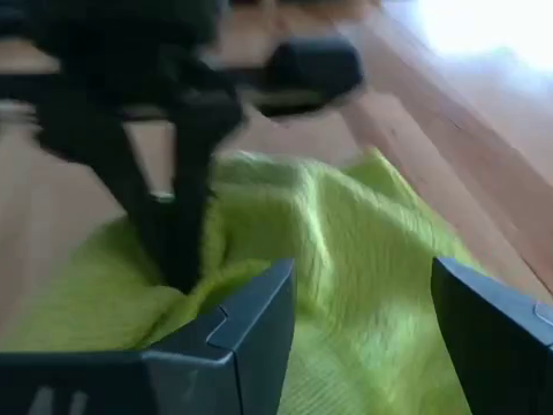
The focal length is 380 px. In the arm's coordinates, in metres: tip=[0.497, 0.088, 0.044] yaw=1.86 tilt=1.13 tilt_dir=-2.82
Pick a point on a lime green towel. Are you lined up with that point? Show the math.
Lime green towel: at (342, 219)
Going straight down, the gripper lands at: (366, 335)
Offset right in the image ≈ -0.008 m
Offset up in the image ≈ 0.049 m
Image right, in the arm's axes = (cos(yaw), sin(yaw)) = (cos(1.86), sin(1.86)) = (-0.285, 0.958)
Image up, in the arm's axes = (-sin(yaw), cos(yaw)) = (-0.958, -0.285)
Move = offset right * image right + offset up * image up = -0.008 * (-0.285, 0.958) + 0.049 * (-0.958, -0.285) = (-0.045, -0.022) m
Target = tip + move = (0.497, 0.088) + (-0.045, -0.022) = (0.452, 0.066) m
Distance to move = sqrt((-0.045)^2 + (-0.022)^2) = 0.050 m
Lined up (within 0.02 m)? 0.050 >= 0.02, so no
